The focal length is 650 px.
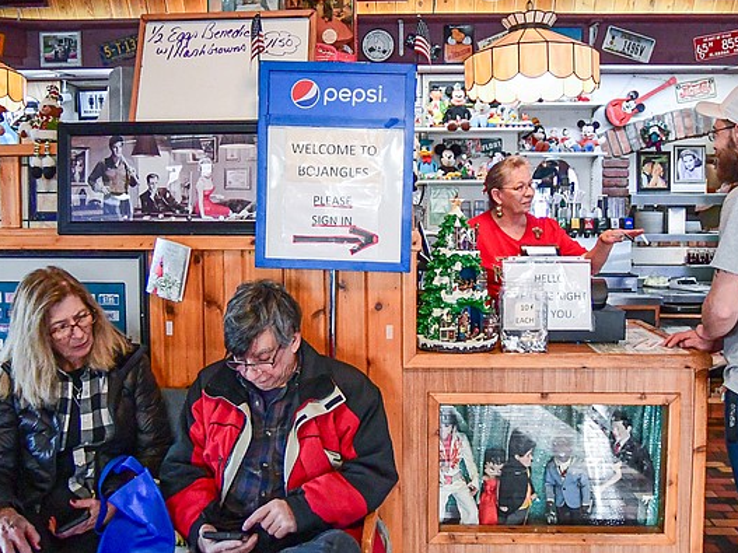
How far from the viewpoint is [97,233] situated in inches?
94.0

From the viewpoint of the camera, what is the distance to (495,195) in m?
3.48

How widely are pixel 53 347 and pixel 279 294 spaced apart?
2.27 ft

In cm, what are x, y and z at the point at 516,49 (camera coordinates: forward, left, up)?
(341, -80, 123)

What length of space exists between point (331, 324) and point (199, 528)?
2.54ft

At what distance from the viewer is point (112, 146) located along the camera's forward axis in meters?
2.35

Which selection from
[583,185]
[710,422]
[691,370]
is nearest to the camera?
[691,370]

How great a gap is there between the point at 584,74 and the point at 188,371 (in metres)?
2.52

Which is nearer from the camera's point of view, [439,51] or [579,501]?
[579,501]

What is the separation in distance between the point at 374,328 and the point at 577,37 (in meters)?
4.80

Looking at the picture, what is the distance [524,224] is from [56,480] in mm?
2435

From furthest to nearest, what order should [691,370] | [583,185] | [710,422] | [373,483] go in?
1. [583,185]
2. [710,422]
3. [691,370]
4. [373,483]

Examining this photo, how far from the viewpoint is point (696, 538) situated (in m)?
2.42

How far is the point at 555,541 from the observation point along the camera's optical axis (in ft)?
7.96

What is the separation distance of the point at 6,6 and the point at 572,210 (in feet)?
19.1

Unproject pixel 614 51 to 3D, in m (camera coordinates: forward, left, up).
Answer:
(5.93, -2.31, 2.13)

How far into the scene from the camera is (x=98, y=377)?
2.07 m

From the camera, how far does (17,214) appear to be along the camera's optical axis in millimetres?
2467

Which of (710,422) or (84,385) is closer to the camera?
(84,385)

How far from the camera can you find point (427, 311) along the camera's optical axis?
243 centimetres

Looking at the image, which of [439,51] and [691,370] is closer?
[691,370]

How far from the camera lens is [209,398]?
6.55ft

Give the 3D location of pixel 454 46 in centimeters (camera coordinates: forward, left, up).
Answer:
(585, -80, 213)
